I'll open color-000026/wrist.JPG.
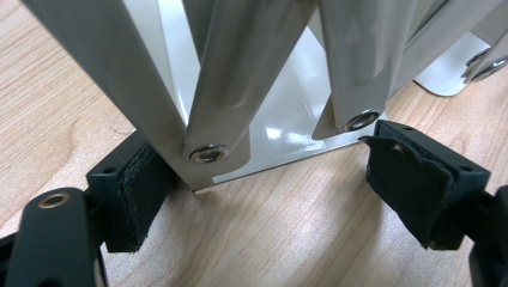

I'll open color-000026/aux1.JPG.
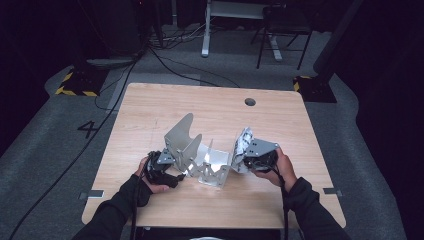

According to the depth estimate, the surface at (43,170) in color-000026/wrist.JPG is 101 millimetres from the camera.
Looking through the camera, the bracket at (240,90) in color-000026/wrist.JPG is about 49 millimetres away.
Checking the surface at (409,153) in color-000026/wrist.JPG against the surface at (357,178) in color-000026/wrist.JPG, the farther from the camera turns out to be the surface at (357,178) in color-000026/wrist.JPG.
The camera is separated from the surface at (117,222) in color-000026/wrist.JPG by 66 millimetres.
